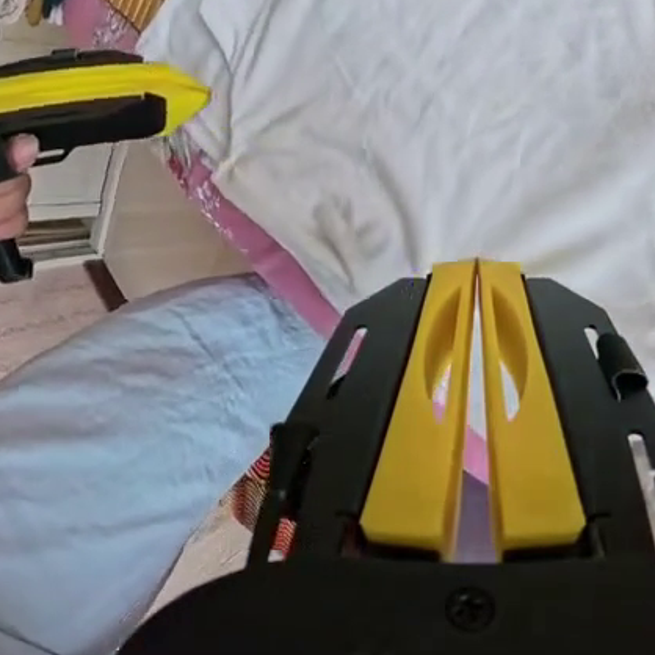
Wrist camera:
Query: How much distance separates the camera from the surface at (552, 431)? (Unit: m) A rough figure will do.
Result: Approximately 0.07 meters.
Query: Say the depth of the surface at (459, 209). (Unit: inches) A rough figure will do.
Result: Approximately 8 inches.
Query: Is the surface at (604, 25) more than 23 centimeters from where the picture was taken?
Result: Nope.
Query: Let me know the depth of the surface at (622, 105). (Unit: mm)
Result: Approximately 134 millimeters.
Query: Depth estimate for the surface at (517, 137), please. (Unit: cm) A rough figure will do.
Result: Approximately 17 centimeters.
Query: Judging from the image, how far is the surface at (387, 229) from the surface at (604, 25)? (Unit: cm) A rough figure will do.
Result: Approximately 14 centimeters.
